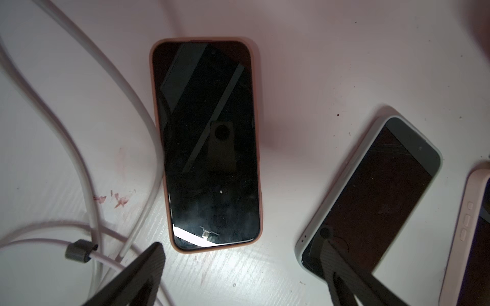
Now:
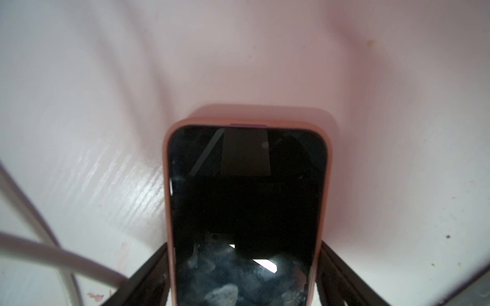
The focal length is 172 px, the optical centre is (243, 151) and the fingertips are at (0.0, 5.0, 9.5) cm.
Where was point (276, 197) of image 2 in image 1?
[224, 91]
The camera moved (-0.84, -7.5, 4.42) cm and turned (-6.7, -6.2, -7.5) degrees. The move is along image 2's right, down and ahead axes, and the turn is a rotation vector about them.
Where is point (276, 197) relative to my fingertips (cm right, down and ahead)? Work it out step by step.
In image 1: (224, 91)
Lens distortion: small
Corrected for the turn = (224, 91) rotated by (6.7, 6.2, 7.5) degrees = (252, 67)
Shift in y = 67 - 197 = -130 px
Pixels from centre = 67 - 151 = -84 px
Depth = (focal length * move down - pixels from centre * move ahead) / shift = (172 * (-7.5) - (-84) * 4.42) / (-130) = (-1290 - (-371.28)) / (-130) = -918.72 / (-130) = 7.1 cm
Right of the camera: about 1.4 cm
Down from the camera: about 1.7 cm
From the fingertips = (right, down, depth) - fingertips = (1.4, 1.7, 7.1) - (0.0, 5.0, 9.5) = (1.4, -3.3, -2.4) cm
If I closed now, would that point be between the fingertips? no
